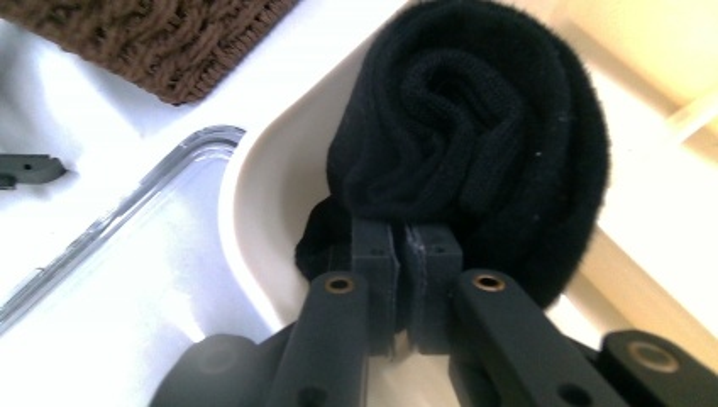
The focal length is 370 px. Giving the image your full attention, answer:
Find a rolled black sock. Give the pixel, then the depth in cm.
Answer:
(474,128), 7.5 cm

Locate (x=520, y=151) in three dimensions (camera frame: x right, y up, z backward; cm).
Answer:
(3.2, 1.0, -7.2)

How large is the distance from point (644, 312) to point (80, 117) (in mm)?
266

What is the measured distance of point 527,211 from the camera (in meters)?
0.069

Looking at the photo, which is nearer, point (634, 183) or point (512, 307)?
point (512, 307)

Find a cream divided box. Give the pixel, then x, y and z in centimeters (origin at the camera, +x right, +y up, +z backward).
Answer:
[256, 211], at (-2.4, -0.2, -8.6)

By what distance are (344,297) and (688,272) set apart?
12.3cm

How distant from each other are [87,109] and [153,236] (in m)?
0.084

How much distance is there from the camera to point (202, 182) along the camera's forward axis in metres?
0.170

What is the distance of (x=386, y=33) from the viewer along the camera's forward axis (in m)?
0.076

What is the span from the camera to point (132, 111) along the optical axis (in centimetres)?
18.7

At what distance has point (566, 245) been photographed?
6.9cm

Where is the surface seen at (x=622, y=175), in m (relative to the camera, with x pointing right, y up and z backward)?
(0.092, 0.009, -0.128)

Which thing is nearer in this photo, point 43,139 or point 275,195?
point 275,195

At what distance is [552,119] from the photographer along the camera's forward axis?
0.226 feet

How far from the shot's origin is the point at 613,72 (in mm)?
133

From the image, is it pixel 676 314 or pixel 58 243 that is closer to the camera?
pixel 676 314

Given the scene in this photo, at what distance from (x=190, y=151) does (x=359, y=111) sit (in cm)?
12.1

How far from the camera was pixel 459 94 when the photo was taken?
7.8 cm
